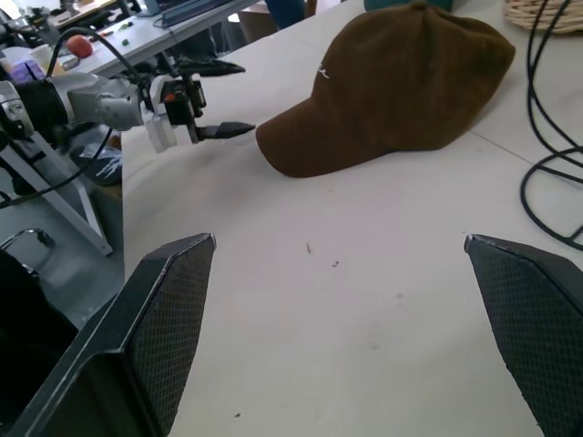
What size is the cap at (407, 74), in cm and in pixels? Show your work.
True size ~ 21.7 cm
Opposite edges: (323, 174), (457, 17)
Apparent size = sqrt((457 - 323)**2 + (174 - 17)**2) = 206 px
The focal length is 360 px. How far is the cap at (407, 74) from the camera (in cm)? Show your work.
Distance from the camera = focal length * true size / apparent size = 360 * 21.7 / 206 = 37.9 cm
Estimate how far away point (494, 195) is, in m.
0.314
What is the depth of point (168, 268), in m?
0.073
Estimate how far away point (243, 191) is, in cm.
42.8
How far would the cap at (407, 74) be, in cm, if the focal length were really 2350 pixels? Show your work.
Distance from the camera = focal length * true size / apparent size = 2350 * 21.7 / 206 = 247.5 cm
